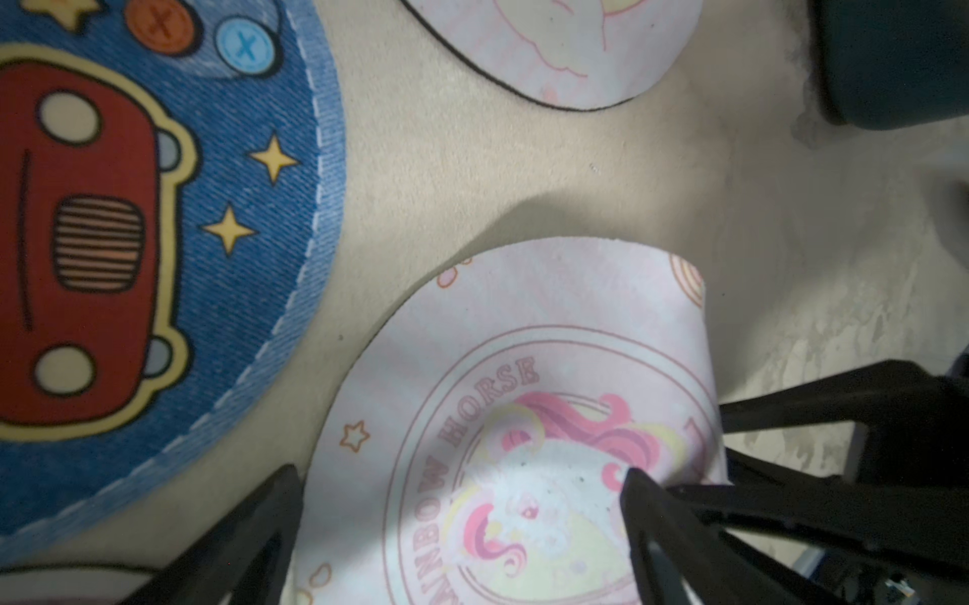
Which direction, left or right, aligns the end effector with the pale pink coaster seen at (549,42)?
[A] left
[B] right

[B] right

Robot, how far are your fingertips from the blue coaster seen at (157,209)?
[A] 13.8 inches
[B] 7.4 inches
[C] 25.6 inches
[D] 4.0 inches

[D] 4.0 inches

How far does the arm still need to advance before the fingertips are even with the pale pink coaster seen at (549,42)?
[A] 1.8 inches
[B] 3.3 inches

[B] 3.3 inches

